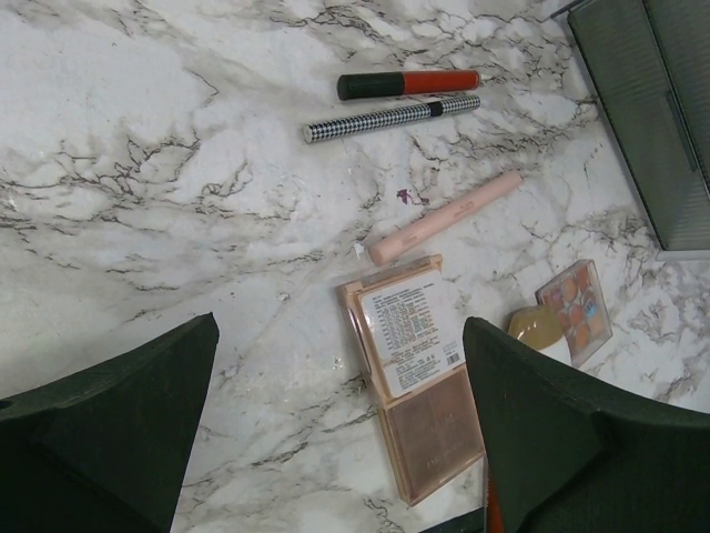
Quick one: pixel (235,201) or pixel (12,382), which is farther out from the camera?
pixel (235,201)

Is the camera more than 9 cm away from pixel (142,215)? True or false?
true

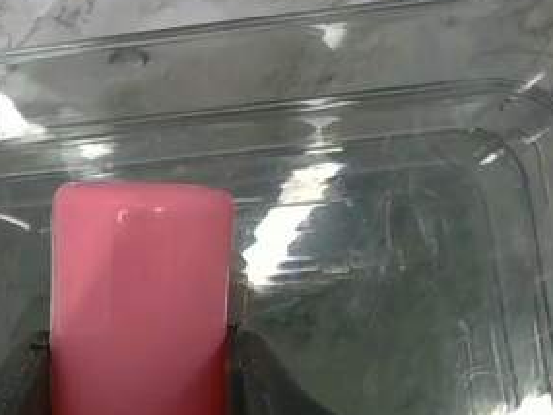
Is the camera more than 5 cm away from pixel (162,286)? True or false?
true

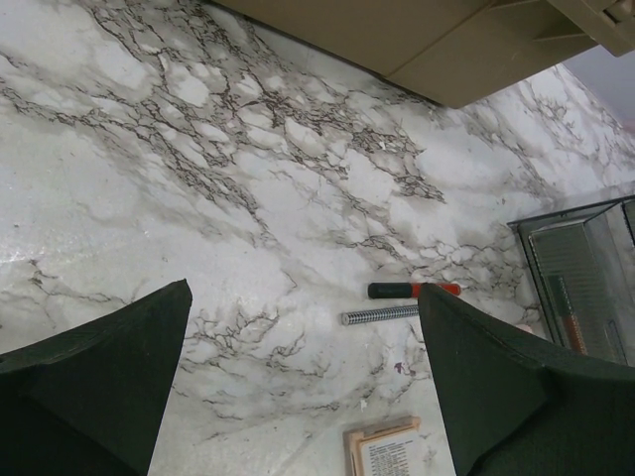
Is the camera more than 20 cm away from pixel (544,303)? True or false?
true

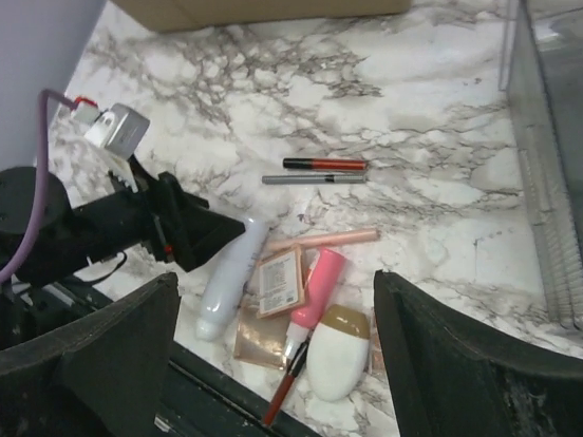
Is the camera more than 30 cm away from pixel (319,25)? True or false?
true

